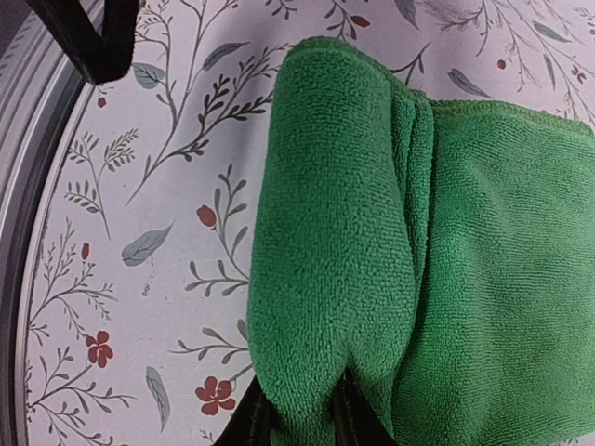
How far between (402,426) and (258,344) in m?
0.06

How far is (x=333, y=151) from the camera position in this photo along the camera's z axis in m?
0.08

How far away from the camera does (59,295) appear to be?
0.430 ft

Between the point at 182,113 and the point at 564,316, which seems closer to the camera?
the point at 564,316

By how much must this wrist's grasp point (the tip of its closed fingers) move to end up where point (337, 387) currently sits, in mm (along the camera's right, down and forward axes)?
(9, -6, -15)

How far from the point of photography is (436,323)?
95 mm

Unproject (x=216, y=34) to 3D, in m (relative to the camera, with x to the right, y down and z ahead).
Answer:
(-0.047, -0.106, 0.156)

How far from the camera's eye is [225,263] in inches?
5.04

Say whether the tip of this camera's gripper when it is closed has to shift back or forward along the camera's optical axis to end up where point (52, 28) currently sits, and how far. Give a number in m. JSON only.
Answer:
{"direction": "back", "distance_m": 0.031}

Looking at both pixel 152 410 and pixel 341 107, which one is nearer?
pixel 341 107

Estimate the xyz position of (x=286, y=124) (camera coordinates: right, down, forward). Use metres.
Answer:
(-0.003, -0.027, 0.086)

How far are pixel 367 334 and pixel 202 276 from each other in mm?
77

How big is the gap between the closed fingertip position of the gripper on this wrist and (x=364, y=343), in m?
0.03

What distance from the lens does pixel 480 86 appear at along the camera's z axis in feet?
0.45

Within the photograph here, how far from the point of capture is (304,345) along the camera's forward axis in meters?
0.07

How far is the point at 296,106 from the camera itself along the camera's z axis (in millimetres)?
85

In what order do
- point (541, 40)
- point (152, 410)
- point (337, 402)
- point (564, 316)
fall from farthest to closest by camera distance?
point (541, 40) > point (152, 410) > point (564, 316) > point (337, 402)

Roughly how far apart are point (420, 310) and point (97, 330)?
0.14 metres

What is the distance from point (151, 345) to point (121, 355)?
0.74 inches

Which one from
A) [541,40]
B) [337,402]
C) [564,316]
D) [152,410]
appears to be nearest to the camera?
[337,402]

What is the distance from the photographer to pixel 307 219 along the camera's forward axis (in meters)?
0.08

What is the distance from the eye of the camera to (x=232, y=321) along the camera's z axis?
0.403ft

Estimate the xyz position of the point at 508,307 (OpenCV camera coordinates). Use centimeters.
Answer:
(8.0, 3.3, 10.0)

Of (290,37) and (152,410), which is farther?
(290,37)

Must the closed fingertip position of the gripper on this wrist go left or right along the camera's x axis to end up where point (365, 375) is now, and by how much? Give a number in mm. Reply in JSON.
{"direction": "right", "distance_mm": 17}

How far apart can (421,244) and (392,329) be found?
3.2 cm

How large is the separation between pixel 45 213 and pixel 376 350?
0.600 ft
